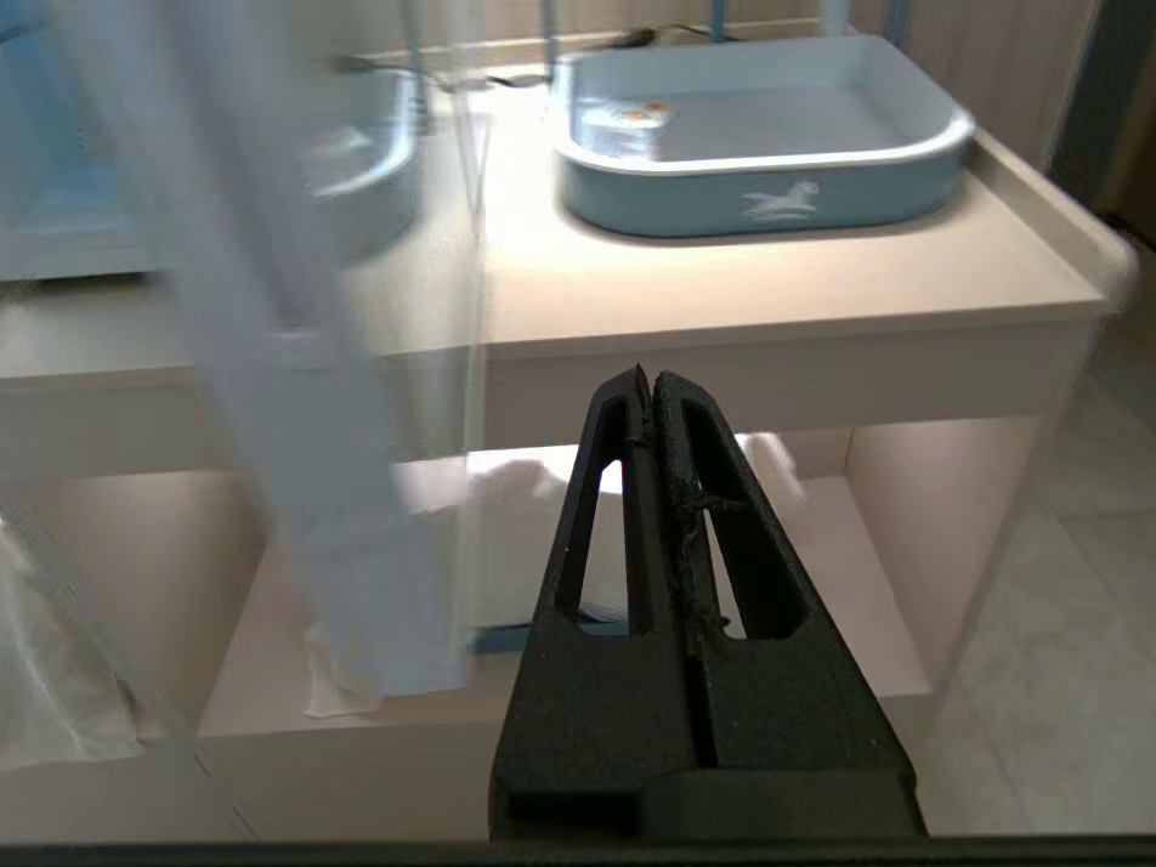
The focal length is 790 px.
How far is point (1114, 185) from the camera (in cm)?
233.6
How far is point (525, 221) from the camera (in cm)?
66.2
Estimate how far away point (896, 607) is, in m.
0.936
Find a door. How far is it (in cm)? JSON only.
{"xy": [292, 302], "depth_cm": 19.5}
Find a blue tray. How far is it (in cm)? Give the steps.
Location: (764, 181)
Edges: (553, 148), (968, 114)
Size in the image = √((968 - 553)² + (148 - 114)²) = 416 px
True size ≈ 34.2 cm
Distance from the camera = focal length · true size / size in the image = 790 · 34.2 / 416 = 64.9 cm
